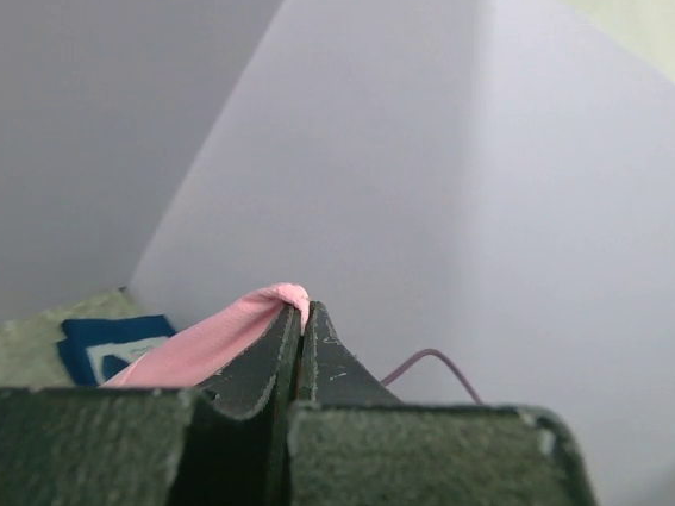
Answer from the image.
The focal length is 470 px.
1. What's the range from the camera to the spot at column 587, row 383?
approx. 72.1cm
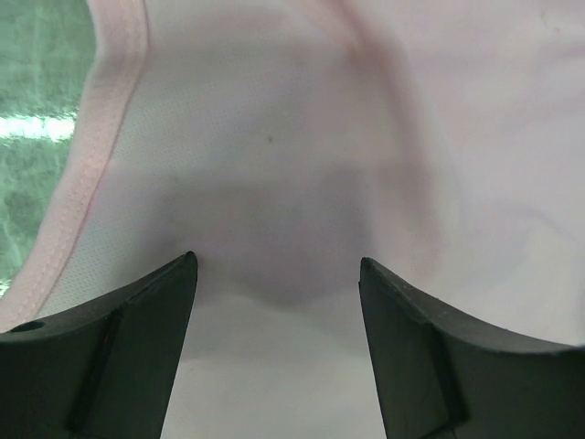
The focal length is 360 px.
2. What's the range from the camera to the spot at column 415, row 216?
approx. 18.5cm
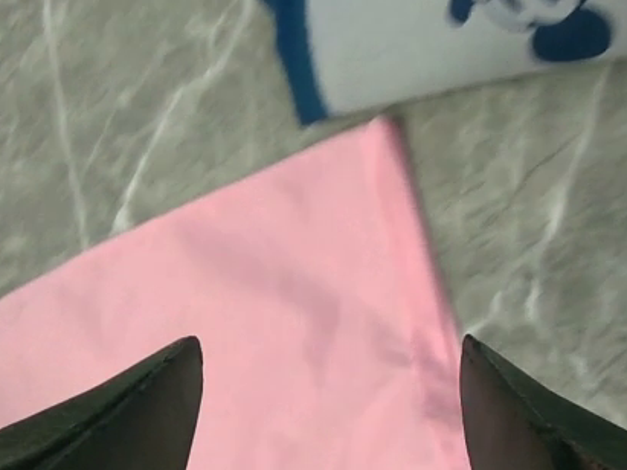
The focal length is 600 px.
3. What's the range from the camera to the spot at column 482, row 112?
approx. 26.4cm
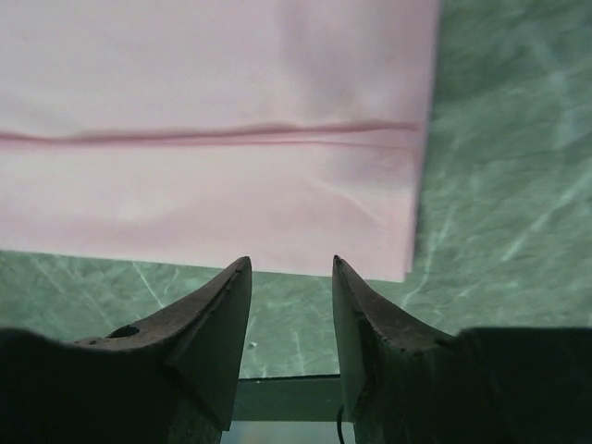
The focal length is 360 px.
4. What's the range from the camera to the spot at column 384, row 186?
approx. 20.2cm
